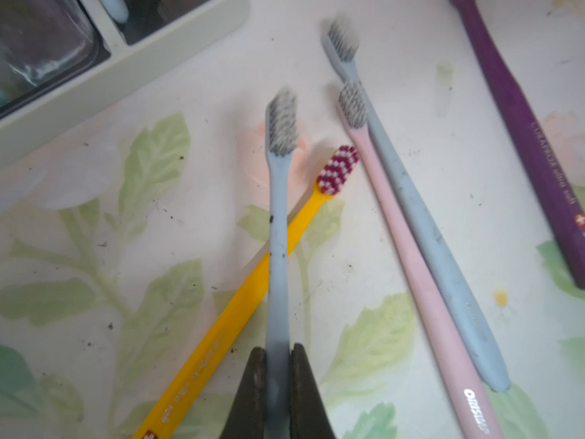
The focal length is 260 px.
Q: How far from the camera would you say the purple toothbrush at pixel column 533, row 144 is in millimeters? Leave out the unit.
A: 141
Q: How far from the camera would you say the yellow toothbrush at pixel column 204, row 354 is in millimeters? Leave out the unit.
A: 112
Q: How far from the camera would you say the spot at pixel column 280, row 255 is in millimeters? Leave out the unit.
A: 94
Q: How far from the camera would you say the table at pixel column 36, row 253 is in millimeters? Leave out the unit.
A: 115
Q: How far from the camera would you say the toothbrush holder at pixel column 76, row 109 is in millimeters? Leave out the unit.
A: 118
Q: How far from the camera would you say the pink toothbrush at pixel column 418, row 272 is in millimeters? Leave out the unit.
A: 131
